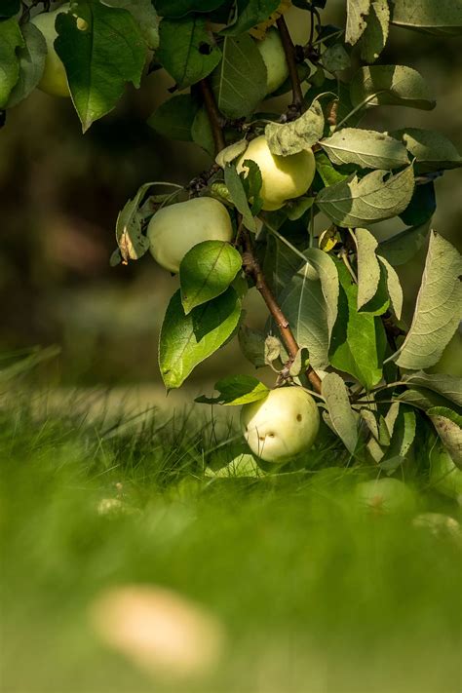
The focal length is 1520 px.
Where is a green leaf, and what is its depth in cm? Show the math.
Pixel: (357, 336)
Edge pixels: (340, 262), (367, 389)
Size in the image = sqrt((367 - 340)^2 + (389 - 262)^2) = 130 px
Real size ≈ 9.6 cm
Depth = focal length * real size / size in the image = 1520 * 9.6 / 130 = 112.2 cm
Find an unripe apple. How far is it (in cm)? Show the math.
Pixel: (52, 58)
Edge pixels: (48, 12), (56, 96)
Size in the image = sqrt((56 - 48)^2 + (96 - 12)^2) = 84 px
Real size ≈ 6.2 cm
Depth = focal length * real size / size in the image = 1520 * 6.2 / 84 = 112.2 cm
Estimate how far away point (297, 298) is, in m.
1.15
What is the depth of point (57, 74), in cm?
111.6
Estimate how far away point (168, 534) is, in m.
0.96
